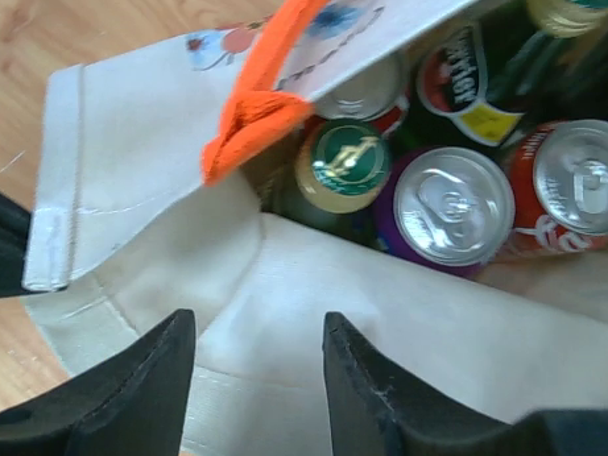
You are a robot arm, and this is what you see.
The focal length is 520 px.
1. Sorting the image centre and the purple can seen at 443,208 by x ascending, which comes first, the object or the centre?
the centre
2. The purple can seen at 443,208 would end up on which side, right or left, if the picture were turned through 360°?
right
